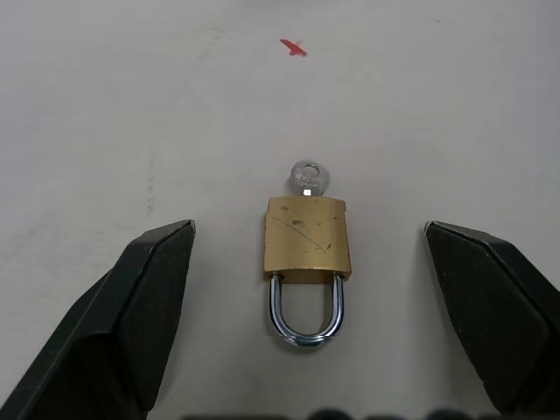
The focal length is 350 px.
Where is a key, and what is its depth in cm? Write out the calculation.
Location: (309, 176)
Opposite edges: (291, 176), (328, 179)
Apparent span = sqrt((328 - 291)^2 + (179 - 176)^2) = 37 px
Real span: about 1.2 cm
Depth = focal length * real span / apparent span = 350 * 1.2 / 37 = 11.4 cm
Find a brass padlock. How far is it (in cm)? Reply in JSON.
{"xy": [307, 240], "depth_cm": 9.4}
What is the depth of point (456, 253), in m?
0.083
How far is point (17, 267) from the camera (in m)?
0.097
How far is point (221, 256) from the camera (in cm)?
10.0
